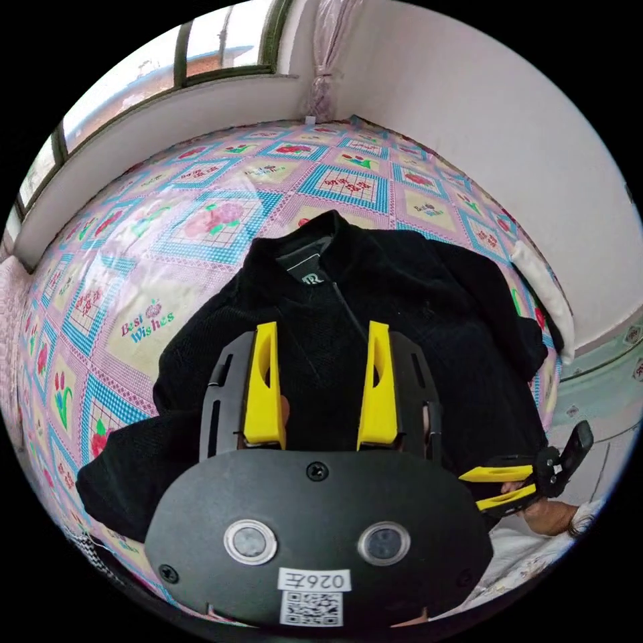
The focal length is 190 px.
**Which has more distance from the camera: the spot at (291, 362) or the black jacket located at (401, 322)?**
black jacket located at (401, 322)

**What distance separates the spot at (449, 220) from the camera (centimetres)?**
40.6

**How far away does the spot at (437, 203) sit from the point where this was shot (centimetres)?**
43.4

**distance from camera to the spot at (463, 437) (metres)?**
0.185

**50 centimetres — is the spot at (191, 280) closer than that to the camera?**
yes

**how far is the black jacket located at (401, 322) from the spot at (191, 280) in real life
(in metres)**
0.312

